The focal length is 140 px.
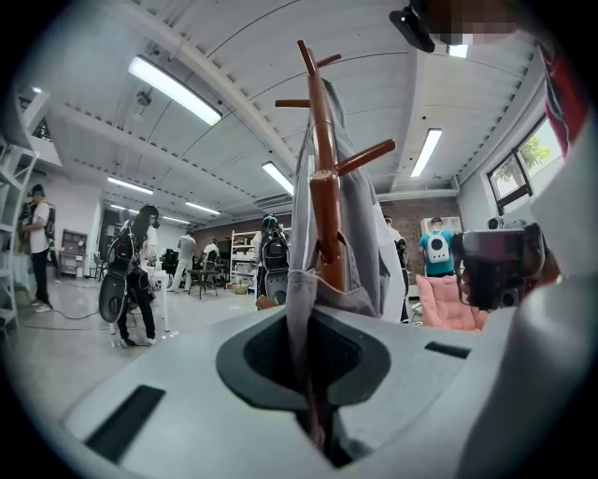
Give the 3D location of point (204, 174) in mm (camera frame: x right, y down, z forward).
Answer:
(-2183, -1465, 2729)

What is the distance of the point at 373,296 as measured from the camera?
0.183 m

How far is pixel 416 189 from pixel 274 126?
3877 mm

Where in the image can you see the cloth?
(301, 310)

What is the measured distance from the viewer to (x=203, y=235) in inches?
210.76

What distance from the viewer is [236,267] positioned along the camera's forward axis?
4.024 meters

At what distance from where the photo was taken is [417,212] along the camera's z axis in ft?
10.034

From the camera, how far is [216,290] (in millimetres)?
3501

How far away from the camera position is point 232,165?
2.564 meters

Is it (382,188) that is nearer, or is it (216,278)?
(382,188)

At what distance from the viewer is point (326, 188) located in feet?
0.530

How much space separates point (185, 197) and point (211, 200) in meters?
0.888

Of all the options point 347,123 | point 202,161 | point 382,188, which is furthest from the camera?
point 382,188

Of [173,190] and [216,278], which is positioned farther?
[216,278]

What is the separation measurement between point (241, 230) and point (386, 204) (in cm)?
458.5

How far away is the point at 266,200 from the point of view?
4.055 m

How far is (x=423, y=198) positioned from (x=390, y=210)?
1038 mm

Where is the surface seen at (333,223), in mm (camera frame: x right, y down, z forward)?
(40, -18, 161)
